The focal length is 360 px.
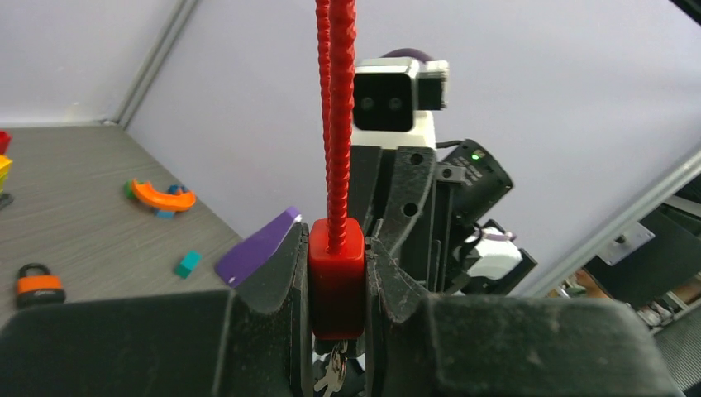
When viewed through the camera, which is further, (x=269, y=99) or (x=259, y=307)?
(x=269, y=99)

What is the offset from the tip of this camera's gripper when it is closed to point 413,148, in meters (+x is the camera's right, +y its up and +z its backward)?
(0.040, 0.048, -0.058)

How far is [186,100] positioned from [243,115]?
15.5cm

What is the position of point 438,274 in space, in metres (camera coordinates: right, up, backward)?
(0.056, -0.048, -0.227)

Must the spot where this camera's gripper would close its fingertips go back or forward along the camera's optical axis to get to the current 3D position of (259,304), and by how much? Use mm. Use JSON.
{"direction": "back", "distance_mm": 76}

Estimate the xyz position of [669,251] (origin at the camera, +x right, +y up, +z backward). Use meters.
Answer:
(0.709, -0.117, -0.786)

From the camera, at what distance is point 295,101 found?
0.822 meters

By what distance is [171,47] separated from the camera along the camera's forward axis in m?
0.849

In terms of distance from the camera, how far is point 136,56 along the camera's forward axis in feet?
2.683

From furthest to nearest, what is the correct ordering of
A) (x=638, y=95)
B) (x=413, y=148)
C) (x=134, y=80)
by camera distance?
(x=134, y=80), (x=638, y=95), (x=413, y=148)

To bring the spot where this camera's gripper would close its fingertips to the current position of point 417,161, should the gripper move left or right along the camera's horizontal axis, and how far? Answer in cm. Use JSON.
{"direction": "right", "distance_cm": 4.2}

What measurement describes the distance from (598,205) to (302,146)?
654 millimetres

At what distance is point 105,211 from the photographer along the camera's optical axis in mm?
653

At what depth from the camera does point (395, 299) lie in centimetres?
7.9

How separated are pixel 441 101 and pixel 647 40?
2.318 feet

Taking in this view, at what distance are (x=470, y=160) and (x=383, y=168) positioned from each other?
101 mm

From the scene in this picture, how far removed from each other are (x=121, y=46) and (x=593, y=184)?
3.428 feet

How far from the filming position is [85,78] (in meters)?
0.745

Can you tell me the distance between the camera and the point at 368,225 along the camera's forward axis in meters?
0.197

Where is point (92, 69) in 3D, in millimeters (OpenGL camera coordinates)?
(-543, 273, -745)

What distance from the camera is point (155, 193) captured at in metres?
0.722

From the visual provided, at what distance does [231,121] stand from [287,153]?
6.26 inches

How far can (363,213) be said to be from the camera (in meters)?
0.196

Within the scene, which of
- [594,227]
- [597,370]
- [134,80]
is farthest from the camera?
[134,80]

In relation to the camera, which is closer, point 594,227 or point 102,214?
point 102,214

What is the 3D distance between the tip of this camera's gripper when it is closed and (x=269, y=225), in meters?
0.571

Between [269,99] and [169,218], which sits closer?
[169,218]
